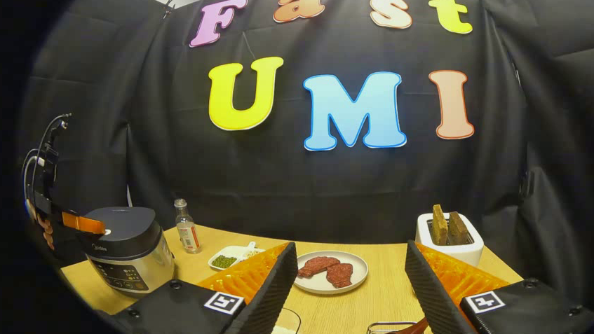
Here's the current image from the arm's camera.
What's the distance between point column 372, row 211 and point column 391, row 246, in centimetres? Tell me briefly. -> About 15.8 centimetres, straight-line.
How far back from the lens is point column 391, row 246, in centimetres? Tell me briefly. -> Somewhere near 58.9 centimetres.
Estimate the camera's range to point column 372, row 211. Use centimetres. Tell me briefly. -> 70.2 centimetres from the camera.
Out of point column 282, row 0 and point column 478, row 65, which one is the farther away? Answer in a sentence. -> My answer is point column 282, row 0.
